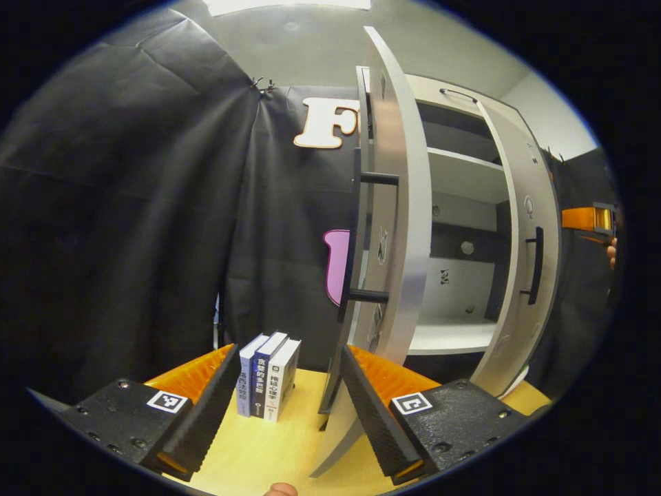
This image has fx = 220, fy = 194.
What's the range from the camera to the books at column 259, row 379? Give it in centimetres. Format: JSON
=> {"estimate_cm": 38.4}
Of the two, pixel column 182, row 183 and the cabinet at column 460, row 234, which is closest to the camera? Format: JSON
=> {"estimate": "pixel column 182, row 183"}
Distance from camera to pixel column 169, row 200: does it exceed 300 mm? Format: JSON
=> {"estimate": true}
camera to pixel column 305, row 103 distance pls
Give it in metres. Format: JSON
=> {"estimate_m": 0.712}
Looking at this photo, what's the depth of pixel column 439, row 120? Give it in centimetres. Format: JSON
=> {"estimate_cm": 44.6}
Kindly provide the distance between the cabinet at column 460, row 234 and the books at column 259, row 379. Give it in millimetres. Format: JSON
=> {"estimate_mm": 702}
